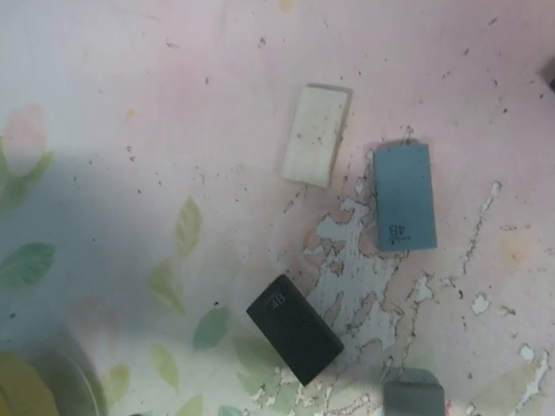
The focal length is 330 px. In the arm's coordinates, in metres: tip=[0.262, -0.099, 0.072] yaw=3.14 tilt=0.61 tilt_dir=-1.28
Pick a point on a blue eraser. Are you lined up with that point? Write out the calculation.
Blue eraser: pixel (401, 164)
Spot straight below the gripper: (334, 358)
Error right in the image ≈ 0.032 m
Error up in the image ≈ 0.081 m
Image right, in the arm's axes = (cos(yaw), sin(yaw)) = (cos(3.14), sin(3.14)) = (-1.000, 0.002)
Image up, in the arm's axes = (-sin(yaw), cos(yaw)) = (-0.002, -1.000)
Move = error right × image right + error up × image up = 0.032 × (-1.000, 0.002) + 0.081 × (-0.002, -1.000) = (-0.032, -0.081) m
Target = tip + move = (0.262, -0.099) + (-0.032, -0.081) = (0.230, -0.180) m
Length of the move = √((-0.032)² + (-0.081)²) = 0.087 m
Lined up (within 0.02 m)? 0.087 ≥ 0.02, so no
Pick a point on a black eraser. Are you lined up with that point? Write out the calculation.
Black eraser: pixel (283, 315)
Spot straight below the gripper: (334, 358)
Error right in the image ≈ -0.023 m
Error up in the image ≈ 0.017 m
Image right, in the arm's axes = (cos(yaw), sin(yaw)) = (cos(3.14), sin(3.14)) = (-1.000, 0.002)
Image up, in the arm's axes = (-sin(yaw), cos(yaw)) = (-0.002, -1.000)
Move = error right × image right + error up × image up = -0.023 × (-1.000, 0.002) + 0.017 × (-0.002, -1.000) = (0.023, -0.017) m
Target = tip + move = (0.262, -0.099) + (0.023, -0.017) = (0.285, -0.116) m
Length of the move = √(0.023² + (-0.017)²) = 0.029 m
Lined up (within 0.02 m)? 0.029 ≥ 0.02, so no
